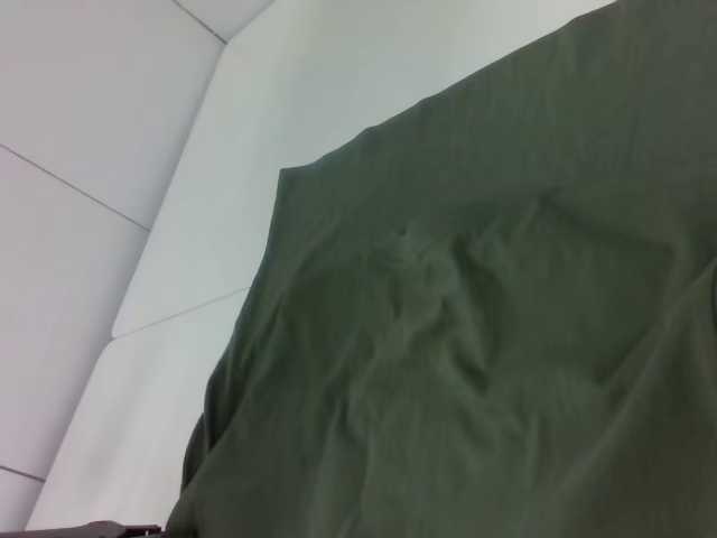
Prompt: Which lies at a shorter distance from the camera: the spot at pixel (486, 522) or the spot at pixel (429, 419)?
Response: spot at pixel (486, 522)

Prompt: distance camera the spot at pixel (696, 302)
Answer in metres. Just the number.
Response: 0.334

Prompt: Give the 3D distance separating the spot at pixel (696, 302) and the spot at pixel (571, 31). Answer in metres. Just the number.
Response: 0.264

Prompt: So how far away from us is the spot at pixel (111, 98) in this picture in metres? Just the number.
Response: 1.076

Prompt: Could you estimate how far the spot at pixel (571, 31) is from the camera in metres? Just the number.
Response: 0.512

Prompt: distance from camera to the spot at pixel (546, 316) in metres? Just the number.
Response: 0.398

